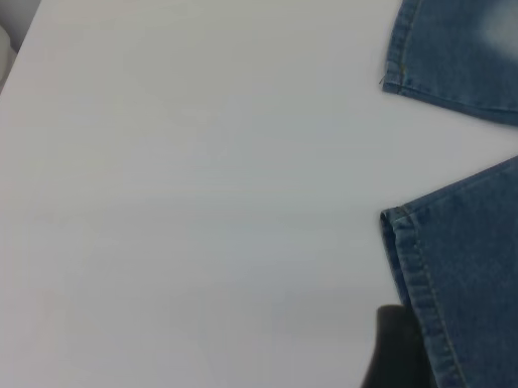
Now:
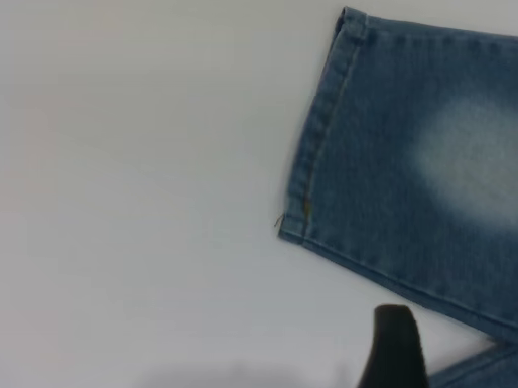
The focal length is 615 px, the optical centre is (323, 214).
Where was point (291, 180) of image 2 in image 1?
[389, 56]
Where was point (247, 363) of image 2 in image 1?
[369, 162]
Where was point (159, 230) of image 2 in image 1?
[298, 92]
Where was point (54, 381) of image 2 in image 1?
[235, 179]
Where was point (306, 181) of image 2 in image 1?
[400, 54]
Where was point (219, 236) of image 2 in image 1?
[340, 92]
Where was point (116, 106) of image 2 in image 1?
[262, 28]
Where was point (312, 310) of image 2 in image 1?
[414, 129]
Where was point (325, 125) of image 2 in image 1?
[409, 22]
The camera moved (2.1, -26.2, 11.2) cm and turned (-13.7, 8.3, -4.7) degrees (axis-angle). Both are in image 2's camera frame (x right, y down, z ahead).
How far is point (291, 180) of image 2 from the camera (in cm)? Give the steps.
Match in image 1: (389, 56)
Lens distortion: small
Without the rotation = (389, 56) rotated by (13.7, -8.3, 4.7) degrees = (322, -110)
Disparity in y = -110 - 180 = -290 px
Pixels from centre = -110 - 214 = -324 px
Depth = (focal length * move down - pixels from centre * move ahead) / disparity = (615 * (-26.2) - (-324) * 11.2) / (-290) = (-16113 - (-3628.8)) / (-290) = -12484.2 / (-290) = 43.0 cm
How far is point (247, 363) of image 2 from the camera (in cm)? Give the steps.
Match in image 1: (369, 162)
Lens distortion: small
Without the rotation = (369, 162) rotated by (13.7, -8.3, 4.7) degrees = (290, 8)
Disparity in y = 8 - 363 = -355 px
Pixels from centre = 8 - 214 = -206 px
Depth = (focal length * move down - pixels from centre * move ahead) / disparity = (615 * (-26.2) - (-206) * 11.2) / (-355) = (-16113 - (-2307.2)) / (-355) = -13805.8 / (-355) = 38.9 cm
